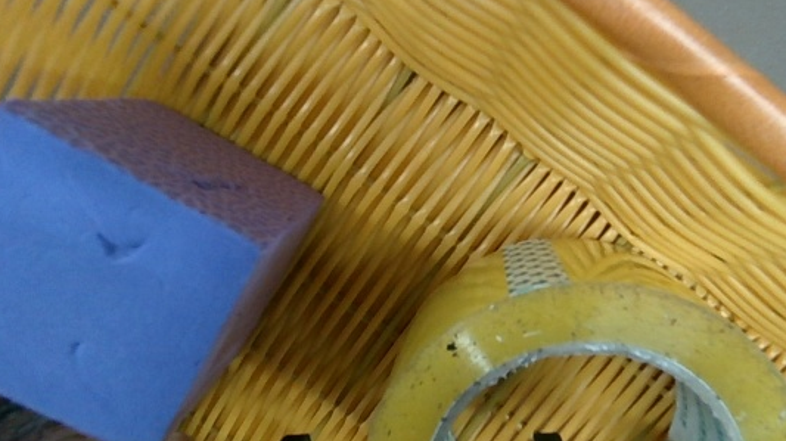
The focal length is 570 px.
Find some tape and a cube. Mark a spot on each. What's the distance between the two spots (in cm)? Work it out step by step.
Tape: pixel (597, 316), depth ≈ 12.7 cm
Cube: pixel (120, 261), depth ≈ 11.9 cm
Difference in the image plane ≈ 10.3 cm
Depth difference = 12.7 - 11.9 = 0.8 cm
Distance = √(difference in the image plane² + depth difference²) = √(10.3² + 0.8²) = 10.3 cm
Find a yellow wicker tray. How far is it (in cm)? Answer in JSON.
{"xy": [679, 62], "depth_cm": 10.3}
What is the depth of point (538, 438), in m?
0.150
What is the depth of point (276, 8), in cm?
16.1
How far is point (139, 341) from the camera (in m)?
0.124
